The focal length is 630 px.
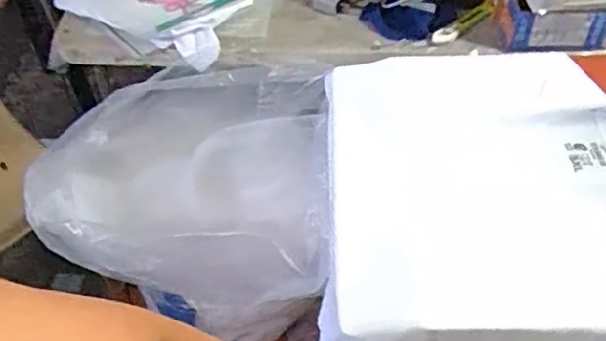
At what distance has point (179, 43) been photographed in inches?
44.03

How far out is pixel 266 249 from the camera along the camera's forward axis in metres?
1.02

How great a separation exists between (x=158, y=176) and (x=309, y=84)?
1.092 feet

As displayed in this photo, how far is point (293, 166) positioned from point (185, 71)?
0.25 m

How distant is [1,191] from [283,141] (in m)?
0.74

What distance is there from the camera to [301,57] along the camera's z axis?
3.663 feet

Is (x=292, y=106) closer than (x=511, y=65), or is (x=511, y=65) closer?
(x=511, y=65)

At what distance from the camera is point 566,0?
38.81 inches

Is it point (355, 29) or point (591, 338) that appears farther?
point (355, 29)

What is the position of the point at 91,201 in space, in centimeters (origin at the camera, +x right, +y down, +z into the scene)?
(-38.8, 5.8, 117.2)

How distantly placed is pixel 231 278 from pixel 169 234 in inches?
5.04

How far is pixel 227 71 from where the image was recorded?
3.630ft

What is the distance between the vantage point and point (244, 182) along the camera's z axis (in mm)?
1137

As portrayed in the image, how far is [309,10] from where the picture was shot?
1183 millimetres

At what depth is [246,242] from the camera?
3.371 feet

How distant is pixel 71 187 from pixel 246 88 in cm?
36.9

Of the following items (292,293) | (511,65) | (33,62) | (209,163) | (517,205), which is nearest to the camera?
(517,205)

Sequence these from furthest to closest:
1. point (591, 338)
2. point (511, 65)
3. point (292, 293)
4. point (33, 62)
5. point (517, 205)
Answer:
point (33, 62), point (292, 293), point (511, 65), point (517, 205), point (591, 338)

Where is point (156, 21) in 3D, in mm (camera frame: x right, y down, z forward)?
(-269, -275, 1182)

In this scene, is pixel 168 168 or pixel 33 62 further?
pixel 33 62

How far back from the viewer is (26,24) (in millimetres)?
2282

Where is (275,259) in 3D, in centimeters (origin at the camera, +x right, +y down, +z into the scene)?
(-4.6, 14.6, 103.2)

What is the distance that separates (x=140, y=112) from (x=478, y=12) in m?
0.64
